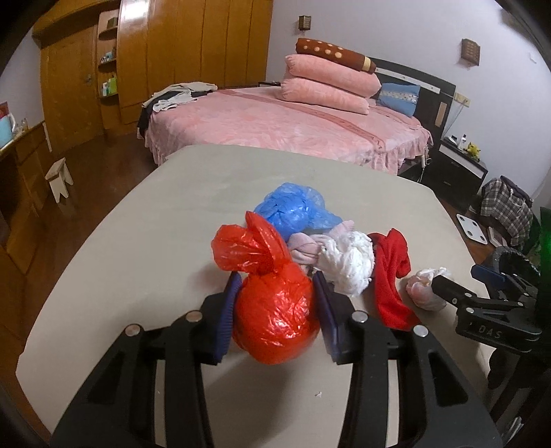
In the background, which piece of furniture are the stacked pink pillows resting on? Bed
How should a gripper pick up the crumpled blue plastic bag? Pinch a fold and lift gently
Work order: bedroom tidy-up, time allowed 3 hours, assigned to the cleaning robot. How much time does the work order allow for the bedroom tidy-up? The work order allows 3 hours.
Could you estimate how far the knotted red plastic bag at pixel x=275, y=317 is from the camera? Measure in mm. 87
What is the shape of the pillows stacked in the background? They are long and rounded, like plump rectangles.
